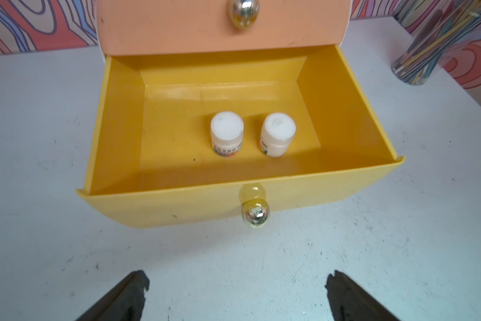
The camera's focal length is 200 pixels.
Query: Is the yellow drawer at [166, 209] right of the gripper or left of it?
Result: left
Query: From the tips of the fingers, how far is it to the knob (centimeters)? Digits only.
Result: 6.2
